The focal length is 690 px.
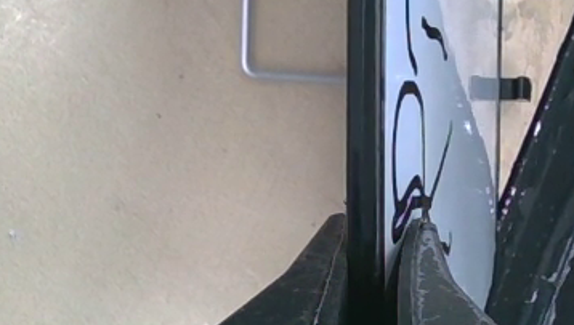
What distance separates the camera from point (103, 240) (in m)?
0.339

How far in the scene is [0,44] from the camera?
1.041ft

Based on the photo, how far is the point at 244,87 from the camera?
353mm

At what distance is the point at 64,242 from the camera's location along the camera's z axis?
0.333 metres

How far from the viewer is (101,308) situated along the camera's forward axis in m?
0.341

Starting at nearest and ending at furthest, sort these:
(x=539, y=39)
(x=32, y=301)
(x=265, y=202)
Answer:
1. (x=32, y=301)
2. (x=265, y=202)
3. (x=539, y=39)

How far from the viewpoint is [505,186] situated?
416mm

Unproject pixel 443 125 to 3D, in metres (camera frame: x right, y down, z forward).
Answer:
(0.041, -0.010, 0.175)

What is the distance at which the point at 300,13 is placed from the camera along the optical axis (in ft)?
1.179

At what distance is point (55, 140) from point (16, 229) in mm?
42

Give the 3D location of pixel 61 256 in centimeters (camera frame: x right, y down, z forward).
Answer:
(-9.8, 4.1, 33.4)

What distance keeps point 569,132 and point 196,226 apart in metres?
0.242

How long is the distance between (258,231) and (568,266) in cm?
21.1

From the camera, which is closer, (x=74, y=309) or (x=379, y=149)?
(x=379, y=149)

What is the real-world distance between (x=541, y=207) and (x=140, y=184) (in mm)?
242

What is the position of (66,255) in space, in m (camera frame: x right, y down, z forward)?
(-0.096, 0.041, 0.334)

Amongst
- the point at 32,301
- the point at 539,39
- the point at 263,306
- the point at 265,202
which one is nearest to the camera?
the point at 263,306

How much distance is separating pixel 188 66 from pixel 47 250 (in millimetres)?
103

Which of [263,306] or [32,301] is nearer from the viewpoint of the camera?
[263,306]

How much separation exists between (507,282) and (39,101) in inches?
11.00

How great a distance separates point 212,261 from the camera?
0.356 m

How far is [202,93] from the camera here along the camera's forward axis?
1.139ft
